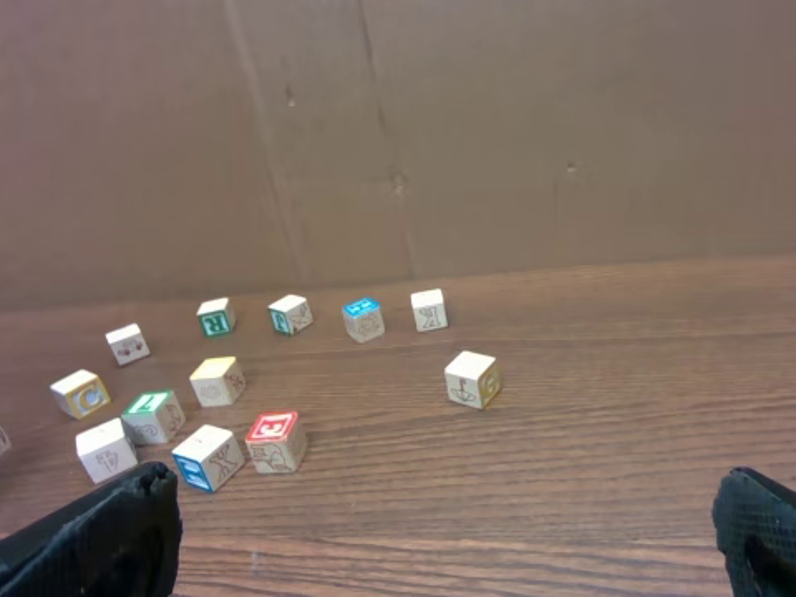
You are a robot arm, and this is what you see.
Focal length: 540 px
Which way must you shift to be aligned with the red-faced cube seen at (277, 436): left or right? left
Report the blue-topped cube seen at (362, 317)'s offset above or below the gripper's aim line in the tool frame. down: 6.4 inches
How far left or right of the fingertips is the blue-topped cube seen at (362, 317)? left: 3.8 inches
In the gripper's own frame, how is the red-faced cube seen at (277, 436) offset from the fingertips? left: 4.9 inches, down: 6.6 inches, forward: 8.7 inches
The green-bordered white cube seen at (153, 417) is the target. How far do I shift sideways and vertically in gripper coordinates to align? left: 9.5 inches, down: 7.4 inches
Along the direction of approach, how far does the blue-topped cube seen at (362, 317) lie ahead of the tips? roughly 15.5 inches
